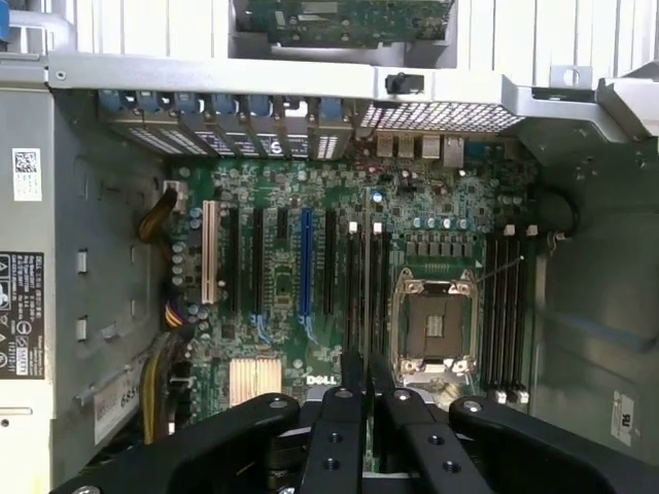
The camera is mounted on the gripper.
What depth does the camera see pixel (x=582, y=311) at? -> 310mm
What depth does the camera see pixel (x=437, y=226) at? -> 359mm
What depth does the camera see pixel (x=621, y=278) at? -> 270mm
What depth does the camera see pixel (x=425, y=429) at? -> 88mm
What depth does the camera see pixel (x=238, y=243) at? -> 347mm
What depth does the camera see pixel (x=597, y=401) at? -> 290mm
